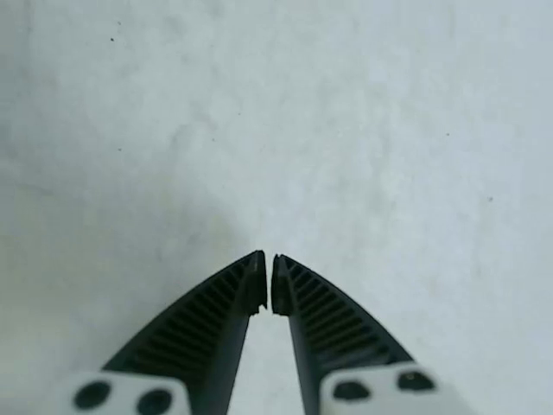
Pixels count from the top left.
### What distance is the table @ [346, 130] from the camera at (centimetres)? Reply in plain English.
The table @ [346, 130] sits 15.1 cm from the camera.

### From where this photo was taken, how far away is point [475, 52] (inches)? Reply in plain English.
The depth of point [475, 52] is 6.4 in.

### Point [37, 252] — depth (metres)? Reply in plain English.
The estimated depth of point [37, 252] from the camera is 0.131 m.

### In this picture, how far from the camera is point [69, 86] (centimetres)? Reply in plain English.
From the viewpoint of this photo, point [69, 86] is 13.3 cm away.

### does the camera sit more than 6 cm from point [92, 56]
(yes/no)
yes

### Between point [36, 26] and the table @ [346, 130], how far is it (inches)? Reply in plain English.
Between the table @ [346, 130] and point [36, 26], the distance is 4.5 in.

